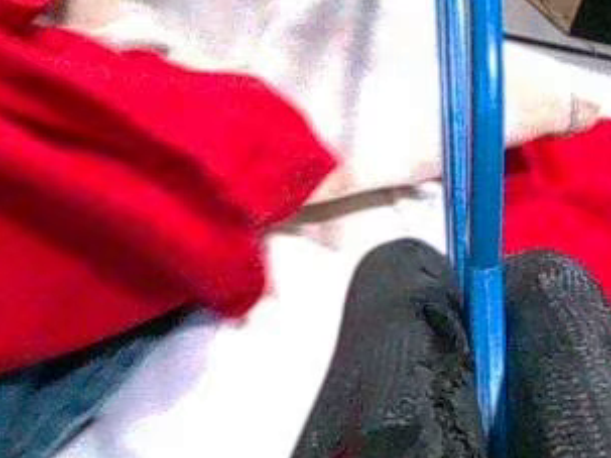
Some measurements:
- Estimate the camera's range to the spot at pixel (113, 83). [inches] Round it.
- Close to 8in.
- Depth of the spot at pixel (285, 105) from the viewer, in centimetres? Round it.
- Roughly 26cm.
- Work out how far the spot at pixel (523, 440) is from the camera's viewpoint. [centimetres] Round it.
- Maybe 6cm.
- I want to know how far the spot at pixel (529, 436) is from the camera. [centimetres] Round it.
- Somewhere near 6cm.
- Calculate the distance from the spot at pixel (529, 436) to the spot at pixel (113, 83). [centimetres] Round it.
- Around 17cm.
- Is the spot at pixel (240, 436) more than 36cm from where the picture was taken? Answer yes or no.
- No.
